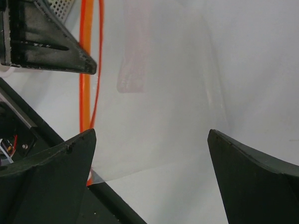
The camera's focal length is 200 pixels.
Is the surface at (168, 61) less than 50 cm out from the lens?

yes

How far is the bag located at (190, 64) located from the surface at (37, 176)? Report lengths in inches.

About 14.5 in.

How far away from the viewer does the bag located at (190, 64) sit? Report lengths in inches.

The depth is 15.7 in.

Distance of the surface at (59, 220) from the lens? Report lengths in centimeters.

Somewhere near 9.5 cm.

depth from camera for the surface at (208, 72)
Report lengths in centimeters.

It's 38.3 cm away.

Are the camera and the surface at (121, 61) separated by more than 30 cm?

yes

